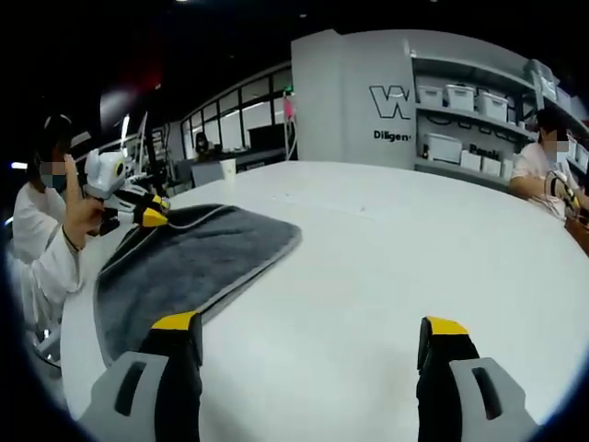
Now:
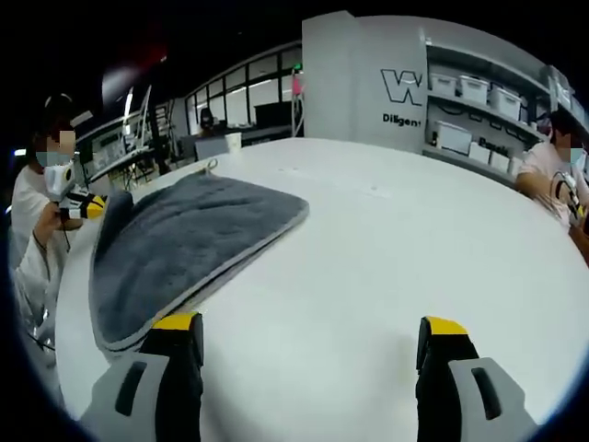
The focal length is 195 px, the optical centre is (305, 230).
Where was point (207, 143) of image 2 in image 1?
[203, 167]
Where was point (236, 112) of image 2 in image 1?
[231, 136]
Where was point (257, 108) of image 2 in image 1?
[250, 131]
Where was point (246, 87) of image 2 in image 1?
[239, 111]
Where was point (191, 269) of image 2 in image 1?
[191, 296]
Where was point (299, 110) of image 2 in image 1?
[292, 132]
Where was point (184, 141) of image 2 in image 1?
[180, 165]
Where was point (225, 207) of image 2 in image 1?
[220, 236]
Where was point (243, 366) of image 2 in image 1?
[240, 381]
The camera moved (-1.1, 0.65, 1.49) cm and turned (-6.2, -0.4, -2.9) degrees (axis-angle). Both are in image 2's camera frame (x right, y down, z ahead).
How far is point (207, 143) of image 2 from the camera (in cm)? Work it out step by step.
Same point in image 1: (203, 167)
Lens distortion: too large to triangulate
Estimated depth ~ 224.3 cm
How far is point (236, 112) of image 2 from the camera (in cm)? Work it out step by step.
Same point in image 1: (231, 136)
Lens distortion: too large to triangulate
Estimated depth ~ 402.5 cm
